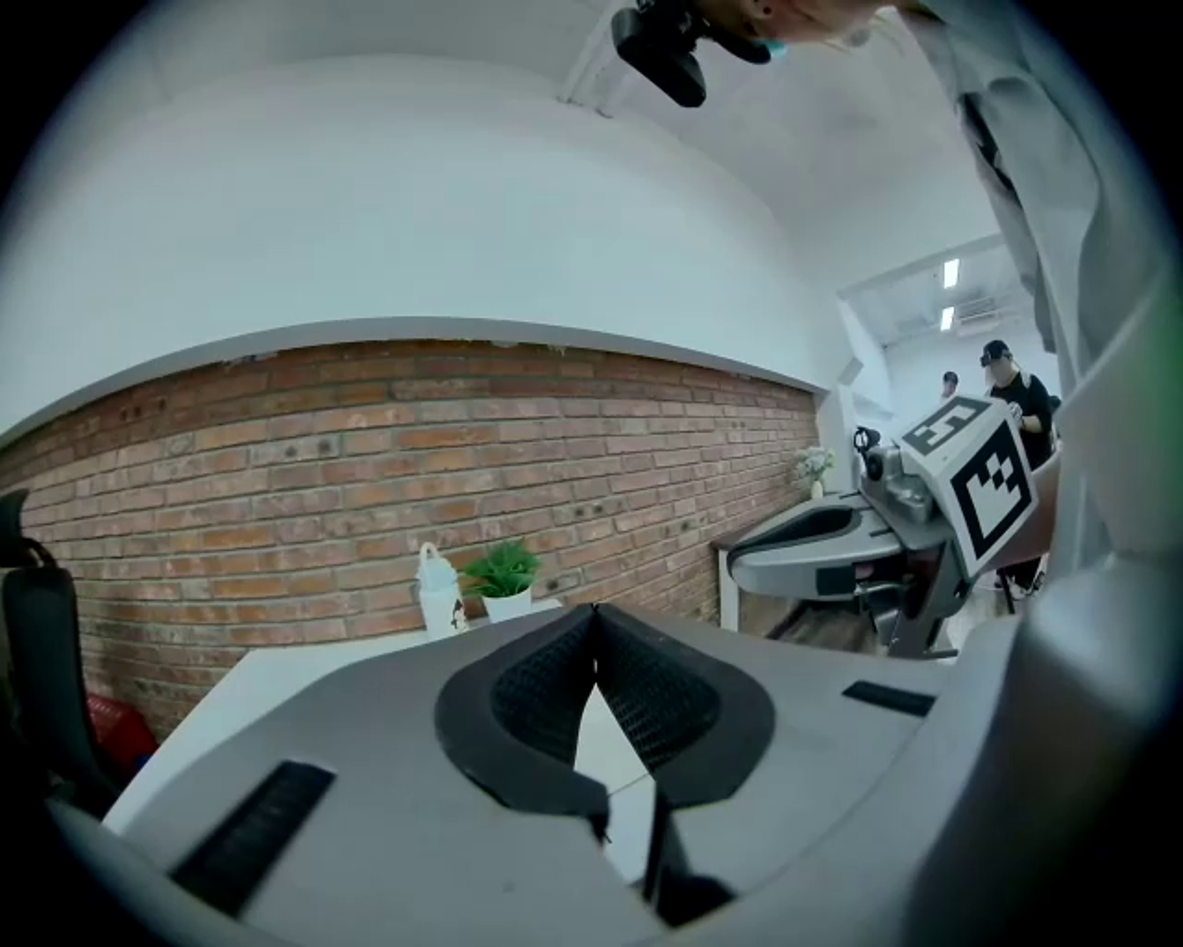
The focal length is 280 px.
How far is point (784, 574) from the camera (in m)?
0.14
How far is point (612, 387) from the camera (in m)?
0.87
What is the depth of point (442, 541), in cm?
60.7
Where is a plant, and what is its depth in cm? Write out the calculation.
Position in the image: (507, 570)
Opposite edges: (490, 552), (516, 593)
Size in the image = √((516 - 490)² + (593 - 552)²) = 49 px
True size ≈ 10.2 cm
Depth = focal length · true size / size in the image = 280 · 10.2 / 49 = 58.3 cm
